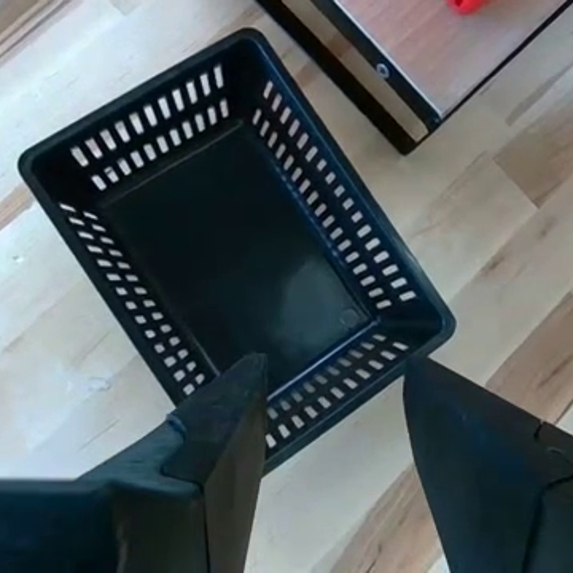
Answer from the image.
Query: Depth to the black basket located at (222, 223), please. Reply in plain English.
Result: The black basket located at (222, 223) is at a depth of 25.7 cm.
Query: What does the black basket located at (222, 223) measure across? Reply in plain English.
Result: A gripper closing on the black basket located at (222, 223) needs an opening of about 11.1 cm.
